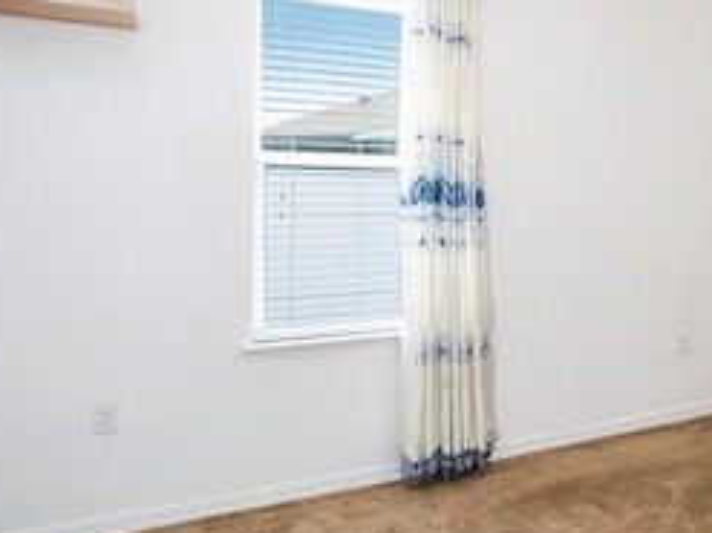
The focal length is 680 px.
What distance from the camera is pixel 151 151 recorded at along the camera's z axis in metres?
2.94

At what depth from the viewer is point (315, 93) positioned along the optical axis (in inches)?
123

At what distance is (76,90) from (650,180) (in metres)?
2.68

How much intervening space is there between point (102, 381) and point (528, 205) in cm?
191

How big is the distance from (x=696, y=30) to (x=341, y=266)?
242 centimetres

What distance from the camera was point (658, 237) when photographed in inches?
140

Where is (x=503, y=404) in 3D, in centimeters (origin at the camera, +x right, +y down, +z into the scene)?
(77, 67, 339)

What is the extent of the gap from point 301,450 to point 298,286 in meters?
0.69

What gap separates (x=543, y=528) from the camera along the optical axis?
8.84ft

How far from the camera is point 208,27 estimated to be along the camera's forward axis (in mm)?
2934

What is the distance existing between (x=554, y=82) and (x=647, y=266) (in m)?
1.16

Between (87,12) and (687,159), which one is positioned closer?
(87,12)

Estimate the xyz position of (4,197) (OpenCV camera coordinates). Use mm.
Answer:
(-1139, -273, 2861)

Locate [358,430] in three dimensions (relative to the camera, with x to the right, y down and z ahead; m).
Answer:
(0.08, 0.71, 3.24)

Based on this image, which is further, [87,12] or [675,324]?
[675,324]

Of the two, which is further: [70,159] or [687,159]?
[687,159]

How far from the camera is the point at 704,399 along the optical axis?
3717mm

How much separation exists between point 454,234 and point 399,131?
0.54m

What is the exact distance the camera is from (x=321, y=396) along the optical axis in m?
3.19

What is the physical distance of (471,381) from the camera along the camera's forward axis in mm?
3185

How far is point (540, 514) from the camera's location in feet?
9.22
